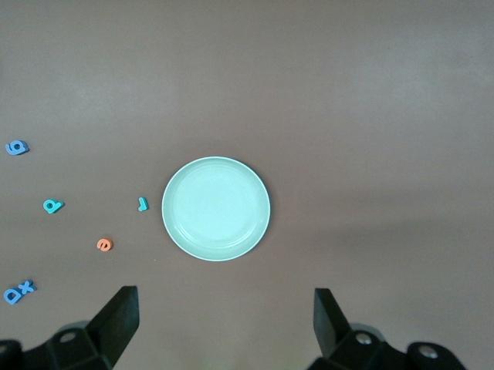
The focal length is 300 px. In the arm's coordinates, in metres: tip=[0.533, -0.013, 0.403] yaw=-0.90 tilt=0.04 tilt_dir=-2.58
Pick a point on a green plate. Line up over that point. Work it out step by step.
Green plate: at (215, 209)
Going straight down, the gripper lands at: (241, 185)
Gap right in the image ~ -0.050 m
Gap up in the image ~ -0.046 m
Image right, in the arm's axes = (cos(yaw), sin(yaw)) = (cos(-0.90), sin(-0.90)) = (0.622, -0.783)
Image up, in the arm's axes = (-sin(yaw), cos(yaw)) = (0.783, 0.622)
Move = gap right * image right + gap up * image up = -0.050 * (0.622, -0.783) + (-0.046) * (0.783, 0.622) = (-0.067, 0.011) m
New position = tip + move = (0.533, -0.013) + (-0.067, 0.011) = (0.466, -0.002) m
Distance to move = sqrt((-0.067)**2 + 0.011**2) = 0.068 m
Lined up before moving (within 0.02 m)? 0.068 >= 0.02, so no
